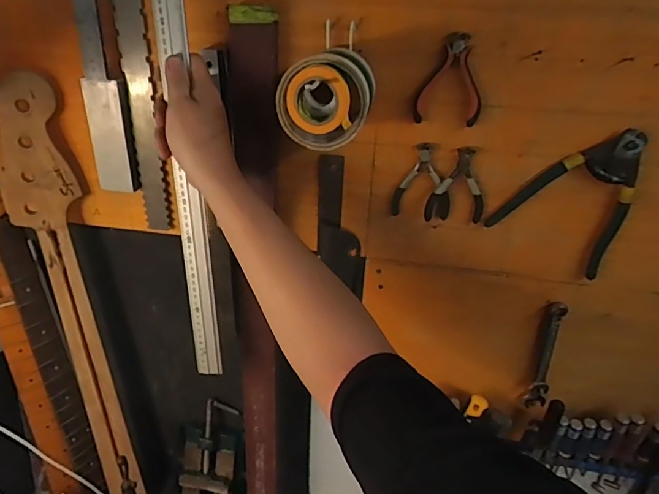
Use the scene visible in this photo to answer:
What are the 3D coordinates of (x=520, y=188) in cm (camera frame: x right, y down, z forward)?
(23.7, -7.3, 57.9)

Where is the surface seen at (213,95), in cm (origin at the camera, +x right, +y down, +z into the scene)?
(-12.7, -16.6, 49.9)

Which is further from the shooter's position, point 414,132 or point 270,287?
point 414,132

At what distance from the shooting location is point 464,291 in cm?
65.9

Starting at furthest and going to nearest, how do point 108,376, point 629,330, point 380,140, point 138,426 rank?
point 138,426
point 108,376
point 629,330
point 380,140

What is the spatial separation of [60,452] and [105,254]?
1.319 feet

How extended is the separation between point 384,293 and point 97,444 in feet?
1.971

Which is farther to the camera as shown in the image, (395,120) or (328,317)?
(395,120)

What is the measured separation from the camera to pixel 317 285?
481 mm

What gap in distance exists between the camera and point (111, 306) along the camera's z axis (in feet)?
2.629

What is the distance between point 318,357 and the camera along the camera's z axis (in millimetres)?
465

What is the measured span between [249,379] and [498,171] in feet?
1.561

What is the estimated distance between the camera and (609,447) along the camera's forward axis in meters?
0.695

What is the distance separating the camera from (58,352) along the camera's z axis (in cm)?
80.8

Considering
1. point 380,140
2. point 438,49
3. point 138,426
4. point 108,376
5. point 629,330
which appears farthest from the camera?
point 138,426

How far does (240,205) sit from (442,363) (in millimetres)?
421

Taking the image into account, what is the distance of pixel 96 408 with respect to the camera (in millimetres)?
796

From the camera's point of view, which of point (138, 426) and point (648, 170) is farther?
point (138, 426)

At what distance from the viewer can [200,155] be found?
472mm

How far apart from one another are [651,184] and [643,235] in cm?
6.9

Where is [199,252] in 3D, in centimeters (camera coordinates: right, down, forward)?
(-16.7, 0.7, 58.4)

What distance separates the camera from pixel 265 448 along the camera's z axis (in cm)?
77.3

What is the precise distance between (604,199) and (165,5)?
1.794 ft
